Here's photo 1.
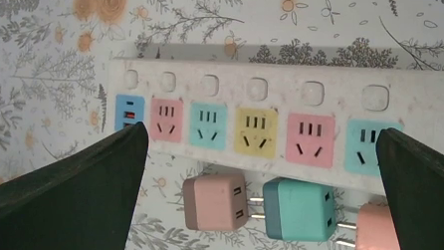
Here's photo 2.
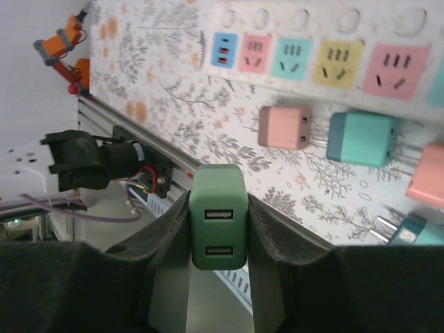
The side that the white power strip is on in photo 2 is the right.
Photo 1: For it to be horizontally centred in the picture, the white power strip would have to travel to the left.
